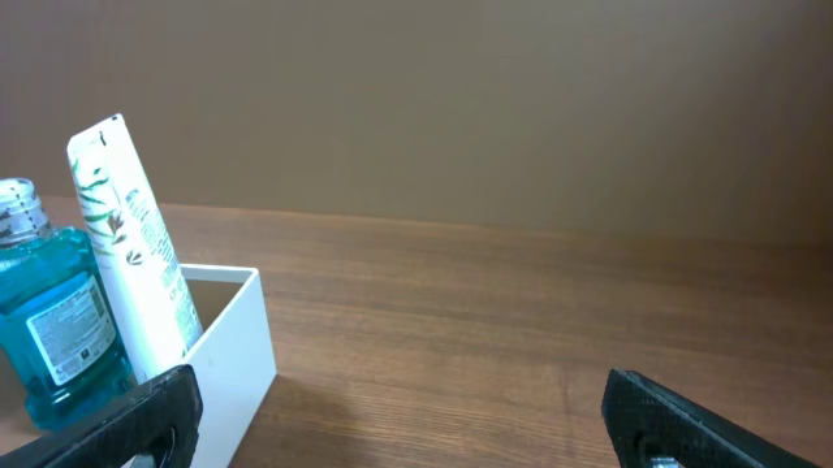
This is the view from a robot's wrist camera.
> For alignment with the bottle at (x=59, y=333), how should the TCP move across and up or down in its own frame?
Left by 232 millimeters, then down by 103 millimeters.
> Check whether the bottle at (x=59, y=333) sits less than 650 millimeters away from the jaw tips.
Yep.
